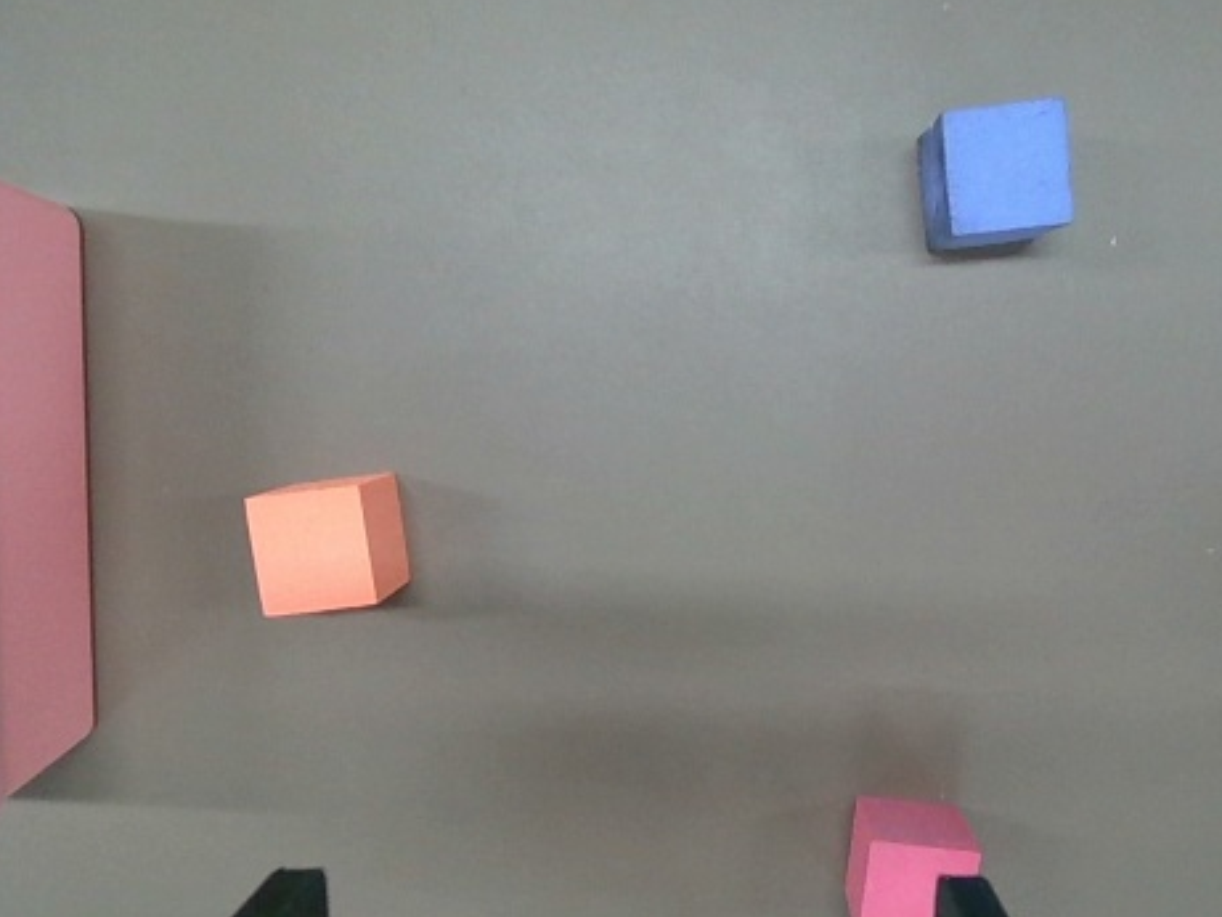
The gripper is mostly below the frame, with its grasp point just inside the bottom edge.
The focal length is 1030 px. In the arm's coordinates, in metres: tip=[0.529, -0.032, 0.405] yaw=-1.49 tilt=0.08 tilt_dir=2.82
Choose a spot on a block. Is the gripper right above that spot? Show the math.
Block: at (330, 544)
Where the gripper would land: (704, 502)
Offset right in the picture ≈ -0.187 m
Offset up in the picture ≈ -0.009 m
Picture right, in the arm's axes = (cos(yaw), sin(yaw)) = (cos(-1.49), sin(-1.49)) = (0.081, -0.997)
Picture up, in the arm's axes = (-sin(yaw), cos(yaw)) = (0.997, 0.081)
Move = offset right × picture right + offset up × picture up = -0.187 × (0.081, -0.997) + (-0.009) × (0.997, 0.081) = (-0.024, 0.186) m
Target = tip + move = (0.529, -0.032) + (-0.024, 0.186) = (0.505, 0.154) m
Distance to move = √((-0.024)² + 0.186²) = 0.188 m
Lined up (within 0.02 m)? 0.188 ≥ 0.02, so no
